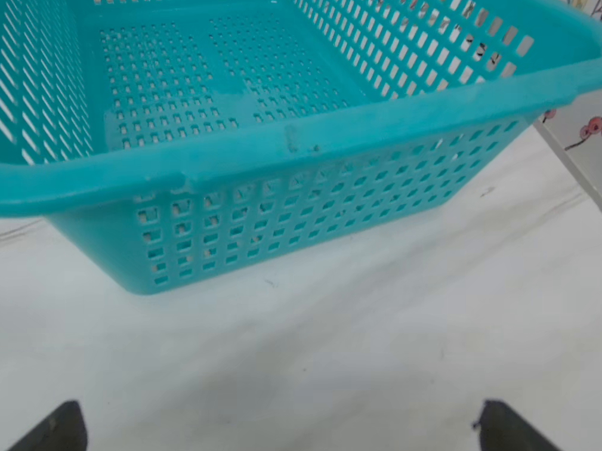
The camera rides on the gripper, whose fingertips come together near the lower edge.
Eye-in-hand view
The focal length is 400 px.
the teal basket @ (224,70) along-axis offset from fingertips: 26.7cm
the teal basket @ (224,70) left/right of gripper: Left
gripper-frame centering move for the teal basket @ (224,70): Left by 4.8cm / up by 3.0cm
